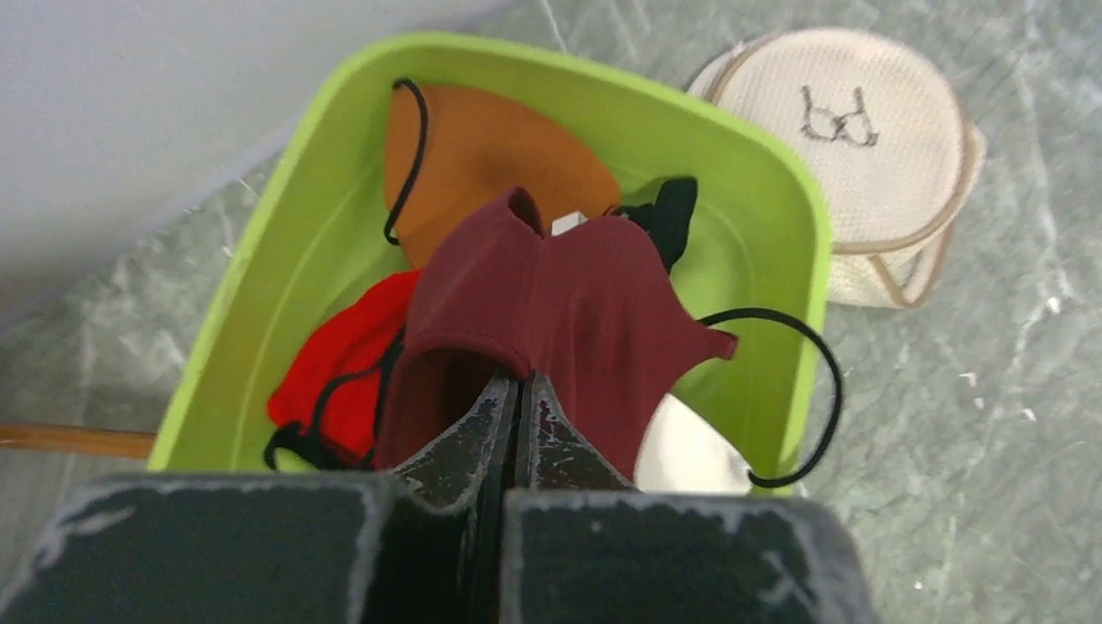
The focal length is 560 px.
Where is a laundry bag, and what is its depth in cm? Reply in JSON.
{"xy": [836, 87], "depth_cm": 35.0}
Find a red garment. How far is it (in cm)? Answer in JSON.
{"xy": [556, 306], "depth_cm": 16.7}
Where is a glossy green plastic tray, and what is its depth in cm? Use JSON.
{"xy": [315, 254], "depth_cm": 31.4}
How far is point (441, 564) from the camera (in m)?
0.049
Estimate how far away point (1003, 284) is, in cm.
36.0
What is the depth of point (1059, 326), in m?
0.356
